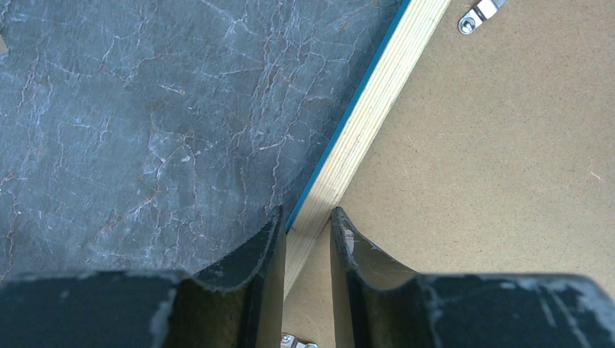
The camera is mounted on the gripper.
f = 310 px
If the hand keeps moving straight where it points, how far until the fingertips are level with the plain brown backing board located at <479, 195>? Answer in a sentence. The remaining forward travel before the fingers are even with the plain brown backing board located at <479, 195> is 7 millimeters.
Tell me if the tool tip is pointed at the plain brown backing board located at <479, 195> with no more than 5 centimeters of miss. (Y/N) N.
